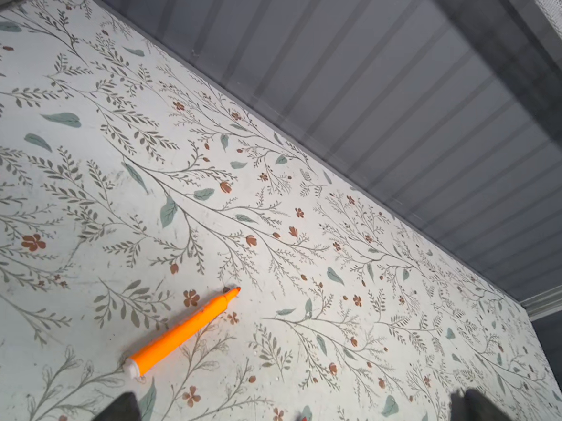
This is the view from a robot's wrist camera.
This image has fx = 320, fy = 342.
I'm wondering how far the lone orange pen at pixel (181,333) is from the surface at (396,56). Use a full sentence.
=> The distance separating the surface at (396,56) and the lone orange pen at pixel (181,333) is roughly 47 cm.
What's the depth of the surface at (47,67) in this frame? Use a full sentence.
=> The camera is separated from the surface at (47,67) by 36 cm.
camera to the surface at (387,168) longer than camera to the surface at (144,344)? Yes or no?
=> Yes.
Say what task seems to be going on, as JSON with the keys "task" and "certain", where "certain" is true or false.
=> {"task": "possibly reaching to pick up the orange pen", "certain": false}
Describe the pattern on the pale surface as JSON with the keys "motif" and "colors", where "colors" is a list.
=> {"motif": "leafy branches with small flowers", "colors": ["grey-green", "brown", "rust red"]}
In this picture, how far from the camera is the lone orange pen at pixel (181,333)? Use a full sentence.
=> The camera sees the lone orange pen at pixel (181,333) at a depth of 27 cm.
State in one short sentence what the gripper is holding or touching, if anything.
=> The gripper doesn't appear to be holding anything.
